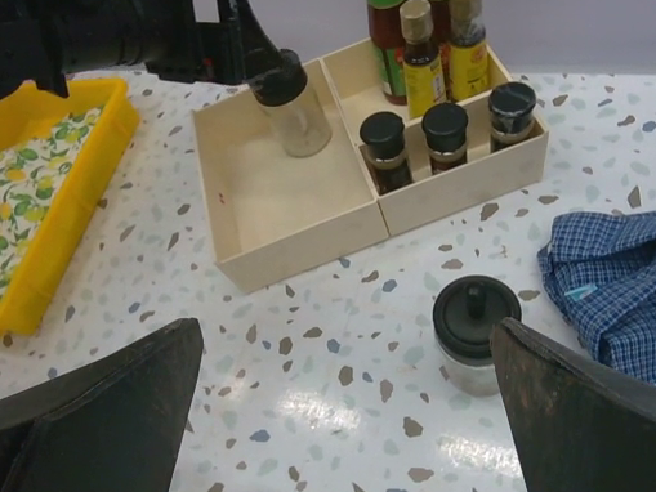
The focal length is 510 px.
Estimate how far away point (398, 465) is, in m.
0.428
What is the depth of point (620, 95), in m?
0.545
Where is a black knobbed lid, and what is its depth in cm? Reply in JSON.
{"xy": [473, 303], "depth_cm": 33.8}
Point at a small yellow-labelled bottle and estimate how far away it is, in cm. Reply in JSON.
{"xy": [422, 56], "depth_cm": 48.8}
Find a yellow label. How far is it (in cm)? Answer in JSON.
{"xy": [468, 61], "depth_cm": 50.1}
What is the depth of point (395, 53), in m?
0.546
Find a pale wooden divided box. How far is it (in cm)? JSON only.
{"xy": [284, 215], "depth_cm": 58.0}
